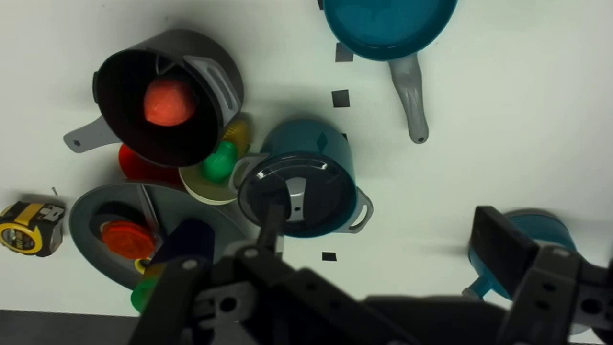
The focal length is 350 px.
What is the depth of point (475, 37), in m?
0.33
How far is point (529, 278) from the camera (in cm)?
9.5
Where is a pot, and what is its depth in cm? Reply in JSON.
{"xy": [311, 136], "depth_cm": 35.0}
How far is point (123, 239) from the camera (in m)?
0.47
